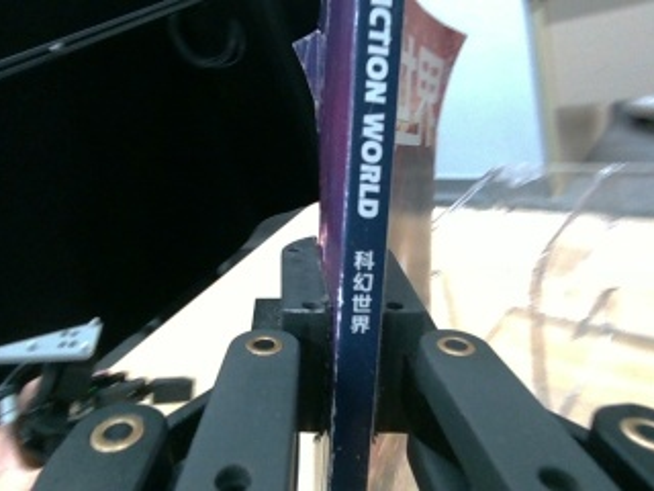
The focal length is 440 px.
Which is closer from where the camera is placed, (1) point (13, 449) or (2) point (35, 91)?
(1) point (13, 449)

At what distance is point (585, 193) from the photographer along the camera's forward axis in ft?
0.982

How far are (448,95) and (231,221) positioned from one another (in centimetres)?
94.0

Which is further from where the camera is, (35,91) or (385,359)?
(35,91)

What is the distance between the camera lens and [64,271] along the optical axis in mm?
1245

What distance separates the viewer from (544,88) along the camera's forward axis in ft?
4.789

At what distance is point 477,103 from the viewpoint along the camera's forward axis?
5.287 feet

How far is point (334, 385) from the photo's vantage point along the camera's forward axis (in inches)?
2.92

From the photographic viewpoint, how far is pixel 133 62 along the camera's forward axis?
1.331 meters

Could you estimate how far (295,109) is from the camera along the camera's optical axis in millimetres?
1696

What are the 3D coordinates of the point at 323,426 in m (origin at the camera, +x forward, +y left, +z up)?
(0.080, 0.001, -0.033)

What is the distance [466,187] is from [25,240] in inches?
61.59

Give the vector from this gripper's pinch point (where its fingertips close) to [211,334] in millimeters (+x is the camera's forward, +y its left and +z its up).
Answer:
(446, 149, -106)

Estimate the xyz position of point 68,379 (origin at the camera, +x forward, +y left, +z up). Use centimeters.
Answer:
(31.0, 19.0, -9.8)

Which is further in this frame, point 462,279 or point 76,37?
point 76,37

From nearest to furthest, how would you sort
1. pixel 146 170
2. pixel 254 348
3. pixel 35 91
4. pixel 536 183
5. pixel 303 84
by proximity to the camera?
1. pixel 254 348
2. pixel 536 183
3. pixel 35 91
4. pixel 146 170
5. pixel 303 84

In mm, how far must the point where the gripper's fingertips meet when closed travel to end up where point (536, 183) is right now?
292

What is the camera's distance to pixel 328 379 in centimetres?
7.9

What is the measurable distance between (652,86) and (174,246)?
1.525 m

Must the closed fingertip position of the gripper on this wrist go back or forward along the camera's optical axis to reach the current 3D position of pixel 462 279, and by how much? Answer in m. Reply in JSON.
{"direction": "forward", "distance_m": 0.259}

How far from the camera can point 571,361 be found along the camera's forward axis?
14.21 inches

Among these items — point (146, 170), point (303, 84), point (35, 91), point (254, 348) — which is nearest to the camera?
point (254, 348)

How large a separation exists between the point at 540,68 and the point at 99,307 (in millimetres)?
1571

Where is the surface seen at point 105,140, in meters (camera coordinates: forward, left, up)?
(1.292, 0.672, 0.319)

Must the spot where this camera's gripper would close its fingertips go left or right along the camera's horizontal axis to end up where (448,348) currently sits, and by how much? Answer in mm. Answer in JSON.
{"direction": "right", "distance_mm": 20}

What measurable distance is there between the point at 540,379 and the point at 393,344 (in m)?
0.316

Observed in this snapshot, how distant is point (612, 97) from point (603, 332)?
1.272 meters
